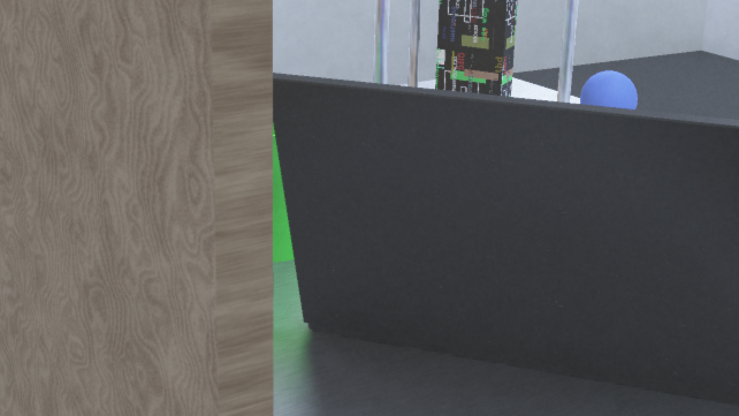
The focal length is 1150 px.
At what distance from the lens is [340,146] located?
726mm

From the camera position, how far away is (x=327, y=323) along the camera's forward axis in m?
0.834

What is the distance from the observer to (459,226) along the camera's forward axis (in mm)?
738

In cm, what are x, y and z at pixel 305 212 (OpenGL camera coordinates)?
(-4.3, -0.3, -77.1)

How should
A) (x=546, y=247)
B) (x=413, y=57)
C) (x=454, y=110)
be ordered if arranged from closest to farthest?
(x=454, y=110) < (x=546, y=247) < (x=413, y=57)

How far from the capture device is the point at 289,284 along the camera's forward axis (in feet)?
3.028

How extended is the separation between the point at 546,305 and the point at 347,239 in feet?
0.457

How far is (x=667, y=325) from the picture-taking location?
0.737 metres

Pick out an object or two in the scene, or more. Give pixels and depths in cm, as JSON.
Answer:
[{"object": "box", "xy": [477, 28], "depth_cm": 142.7}, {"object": "laptop", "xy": [564, 234], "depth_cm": 71.6}, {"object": "ball", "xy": [609, 91], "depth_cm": 133.8}]

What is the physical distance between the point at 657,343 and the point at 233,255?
465 mm

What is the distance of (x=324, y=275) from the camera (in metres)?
0.804

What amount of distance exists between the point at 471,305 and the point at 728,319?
165 mm

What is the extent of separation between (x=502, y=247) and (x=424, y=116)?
0.106 m

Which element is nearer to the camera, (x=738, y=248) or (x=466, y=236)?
(x=738, y=248)

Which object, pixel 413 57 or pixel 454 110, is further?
pixel 413 57

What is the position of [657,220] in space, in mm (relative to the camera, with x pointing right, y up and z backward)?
(172, -7, -688)

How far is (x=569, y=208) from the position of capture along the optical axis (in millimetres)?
702

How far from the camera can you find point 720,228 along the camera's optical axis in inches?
26.68
